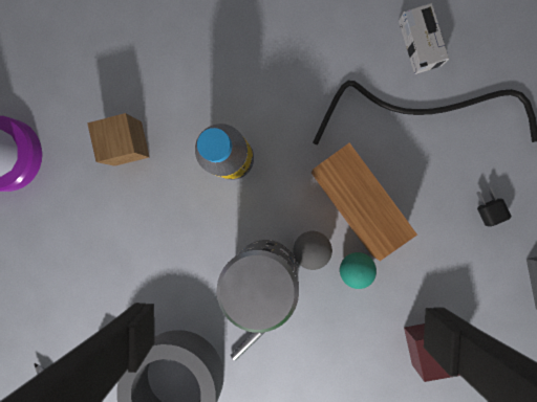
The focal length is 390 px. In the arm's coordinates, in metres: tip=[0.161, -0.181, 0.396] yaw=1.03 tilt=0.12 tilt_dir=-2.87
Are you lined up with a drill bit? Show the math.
Drill bit: pixel (245, 344)
Spot straight below the gripper: (294, 237)
Offset right in the image ≈ -0.053 m
Offset up in the image ≈ -0.123 m
Image right, in the arm's axes = (cos(yaw), sin(yaw)) = (cos(1.03), sin(1.03)) = (0.515, 0.857)
Image up, in the arm's axes = (-sin(yaw), cos(yaw)) = (-0.857, 0.515)
Move = offset right × image right + offset up × image up = -0.053 × (0.515, 0.857) + (-0.123) × (-0.857, 0.515) = (0.078, -0.109) m
New position = tip + move = (0.161, -0.181) + (0.078, -0.109) = (0.239, -0.290) m
Distance to move = √(0.078² + (-0.109)²) = 0.134 m
Lined up (within 0.02 m)? 0.134 ≥ 0.02, so no
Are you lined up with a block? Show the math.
Block: pixel (363, 202)
Spot straight below the gripper: (294, 237)
Offset right in the image ≈ 0.071 m
Offset up in the image ≈ 0.041 m
Image right, in the arm's axes = (cos(yaw), sin(yaw)) = (cos(1.03), sin(1.03)) = (0.515, 0.857)
Image up, in the arm's axes = (-sin(yaw), cos(yaw)) = (-0.857, 0.515)
Move = offset right × image right + offset up × image up = 0.071 × (0.515, 0.857) + 0.041 × (-0.857, 0.515) = (0.001, 0.082) m
New position = tip + move = (0.161, -0.181) + (0.001, 0.082) = (0.162, -0.099) m
Distance to move = √(0.001² + 0.082²) = 0.082 m
Lined up (within 0.02 m)? 0.082 ≥ 0.02, so no
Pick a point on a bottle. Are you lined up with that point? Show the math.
Bottle: pixel (223, 152)
Spot straight below the gripper: (294, 237)
Offset right in the image ≈ -0.064 m
Offset up in the image ≈ 0.085 m
Image right, in the arm's axes = (cos(yaw), sin(yaw)) = (cos(1.03), sin(1.03)) = (0.515, 0.857)
Image up, in the arm's axes = (-sin(yaw), cos(yaw)) = (-0.857, 0.515)
Move = offset right × image right + offset up × image up = -0.064 × (0.515, 0.857) + 0.085 × (-0.857, 0.515) = (-0.106, -0.011) m
New position = tip + move = (0.161, -0.181) + (-0.106, -0.011) = (0.055, -0.192) m
Distance to move = √((-0.106)² + (-0.011)²) = 0.107 m
Lined up (within 0.02 m)? 0.107 ≥ 0.02, so no
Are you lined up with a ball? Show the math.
Ball: pixel (313, 250)
Spot straight below the gripper: (294, 237)
Offset right in the image ≈ 0.020 m
Offset up in the image ≈ -0.009 m
Image right, in the arm's axes = (cos(yaw), sin(yaw)) = (cos(1.03), sin(1.03)) = (0.515, 0.857)
Image up, in the arm's axes = (-sin(yaw), cos(yaw)) = (-0.857, 0.515)
Move = offset right × image right + offset up × image up = 0.020 × (0.515, 0.857) + (-0.009) × (-0.857, 0.515) = (0.018, 0.013) m
New position = tip + move = (0.161, -0.181) + (0.018, 0.013) = (0.179, -0.168) m
Distance to move = √(0.018² + 0.013²) = 0.022 m
Lined up (within 0.02 m)? 0.022 ≥ 0.02, so no
